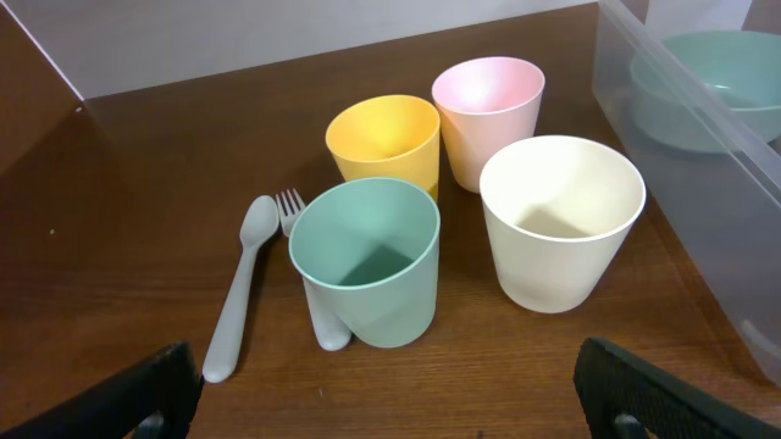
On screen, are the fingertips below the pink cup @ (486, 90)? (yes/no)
Yes.
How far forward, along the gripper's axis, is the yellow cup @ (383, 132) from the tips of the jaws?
Only counting the approach direction, the yellow cup @ (383, 132) is forward of the fingertip plane by 0.227 metres.
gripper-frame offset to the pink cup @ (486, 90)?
In the end effector's own frame, reaching the pink cup @ (486, 90) takes a move of 0.074 metres to the right, 0.027 metres up and 0.252 metres forward.
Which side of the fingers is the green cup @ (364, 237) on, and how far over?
The lateral move that lines the hand up with the green cup @ (364, 237) is 0.017 metres to the left.
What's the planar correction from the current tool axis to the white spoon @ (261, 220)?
In the end effector's frame, pointing the fingers straight at the white spoon @ (261, 220) calls for a shift of 0.109 metres to the left and 0.074 metres down.
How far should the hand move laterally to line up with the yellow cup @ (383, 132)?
Laterally, the yellow cup @ (383, 132) lies away from the gripper tips by 0.006 metres to the left.
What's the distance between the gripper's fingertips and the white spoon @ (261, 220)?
Measured from the fingertips, the white spoon is 0.263 metres away.
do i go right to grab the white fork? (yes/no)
no
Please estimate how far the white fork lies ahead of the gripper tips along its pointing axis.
The white fork lies ahead of the gripper tips, along the gripper axis, by 0.125 metres.
